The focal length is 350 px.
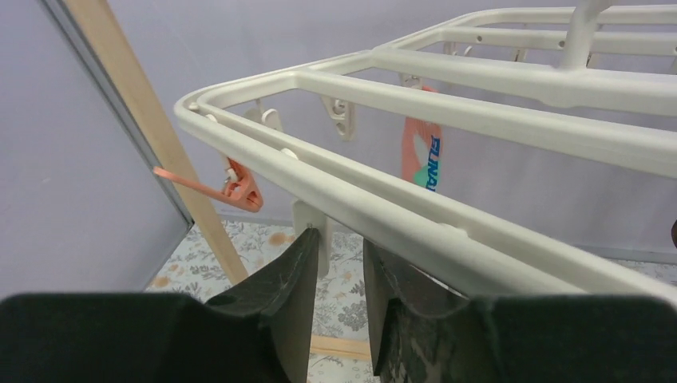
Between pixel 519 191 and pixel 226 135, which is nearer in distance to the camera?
pixel 226 135

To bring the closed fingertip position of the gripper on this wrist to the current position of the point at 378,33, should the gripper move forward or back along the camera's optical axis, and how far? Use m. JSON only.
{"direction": "forward", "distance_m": 0.338}

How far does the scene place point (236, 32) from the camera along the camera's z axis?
0.53 m

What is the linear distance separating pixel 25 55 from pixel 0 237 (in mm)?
284

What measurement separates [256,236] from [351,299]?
27.9cm

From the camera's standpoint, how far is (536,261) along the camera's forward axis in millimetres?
97

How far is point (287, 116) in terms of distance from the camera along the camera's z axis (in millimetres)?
613

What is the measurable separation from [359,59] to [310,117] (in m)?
0.35

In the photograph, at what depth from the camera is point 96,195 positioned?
65.9cm

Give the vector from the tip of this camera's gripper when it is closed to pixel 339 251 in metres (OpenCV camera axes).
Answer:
(-0.004, 0.098, 0.565)

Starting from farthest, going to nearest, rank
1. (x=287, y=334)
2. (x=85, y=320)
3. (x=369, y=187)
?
(x=369, y=187), (x=287, y=334), (x=85, y=320)

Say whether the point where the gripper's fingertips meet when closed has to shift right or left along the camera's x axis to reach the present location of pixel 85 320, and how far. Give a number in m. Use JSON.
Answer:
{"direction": "left", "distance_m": 0.024}

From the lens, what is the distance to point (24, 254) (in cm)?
55.0

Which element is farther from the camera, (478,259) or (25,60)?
(25,60)

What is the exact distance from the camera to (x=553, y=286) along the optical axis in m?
0.08

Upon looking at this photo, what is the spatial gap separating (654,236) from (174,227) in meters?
1.00

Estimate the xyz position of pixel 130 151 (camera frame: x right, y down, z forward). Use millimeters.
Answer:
(-445, -94, 722)

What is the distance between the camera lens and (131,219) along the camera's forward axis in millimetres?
734

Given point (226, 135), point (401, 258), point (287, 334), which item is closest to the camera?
point (287, 334)

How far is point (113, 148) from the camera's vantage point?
68.5 centimetres

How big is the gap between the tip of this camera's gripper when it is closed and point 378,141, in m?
0.47

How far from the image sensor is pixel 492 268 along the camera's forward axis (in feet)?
0.30

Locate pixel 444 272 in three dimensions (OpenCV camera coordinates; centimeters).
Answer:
(3.0, 2.2, 10.0)

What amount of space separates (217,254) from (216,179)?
0.42 meters

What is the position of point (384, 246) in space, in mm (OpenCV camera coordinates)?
(14, 17, 115)

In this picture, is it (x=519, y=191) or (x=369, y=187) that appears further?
(x=519, y=191)

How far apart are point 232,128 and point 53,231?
0.60m
